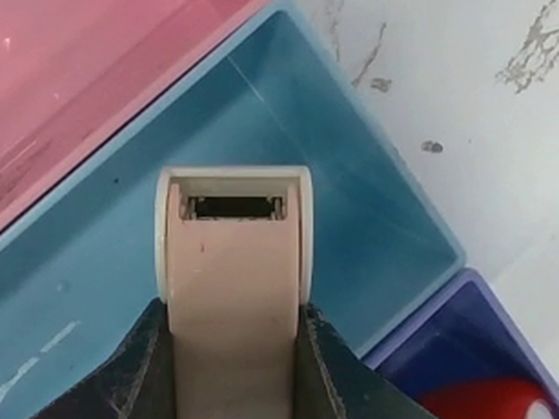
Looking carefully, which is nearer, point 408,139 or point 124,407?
point 124,407

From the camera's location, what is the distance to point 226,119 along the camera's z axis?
8.14 inches

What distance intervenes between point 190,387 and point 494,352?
0.300 ft

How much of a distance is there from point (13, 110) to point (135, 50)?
0.04 metres

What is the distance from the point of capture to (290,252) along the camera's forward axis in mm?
123

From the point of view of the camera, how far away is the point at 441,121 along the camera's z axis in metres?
0.23

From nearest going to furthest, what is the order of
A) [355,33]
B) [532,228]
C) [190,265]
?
[190,265] < [355,33] < [532,228]

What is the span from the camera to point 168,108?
20.0 centimetres

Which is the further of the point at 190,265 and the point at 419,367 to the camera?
the point at 419,367

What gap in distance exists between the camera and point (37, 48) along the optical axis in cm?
18.6

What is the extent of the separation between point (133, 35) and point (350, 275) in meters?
0.09

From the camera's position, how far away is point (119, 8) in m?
0.19

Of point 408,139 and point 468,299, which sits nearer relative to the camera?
point 468,299

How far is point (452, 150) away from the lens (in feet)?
0.79

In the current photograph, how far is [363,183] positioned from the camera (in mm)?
181

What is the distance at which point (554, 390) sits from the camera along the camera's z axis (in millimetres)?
182

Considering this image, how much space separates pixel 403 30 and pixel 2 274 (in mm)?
140

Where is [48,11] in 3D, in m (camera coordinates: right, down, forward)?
(-0.061, -0.052, 0.185)

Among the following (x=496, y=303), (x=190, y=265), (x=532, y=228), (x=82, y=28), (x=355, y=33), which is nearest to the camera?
(x=190, y=265)

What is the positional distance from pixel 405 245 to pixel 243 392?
2.54 inches

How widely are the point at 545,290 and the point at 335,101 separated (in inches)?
6.13

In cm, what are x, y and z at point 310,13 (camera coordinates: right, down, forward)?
(0.9, -5.8, 21.2)

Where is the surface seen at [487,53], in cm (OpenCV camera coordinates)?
(6.7, -5.1, 23.5)
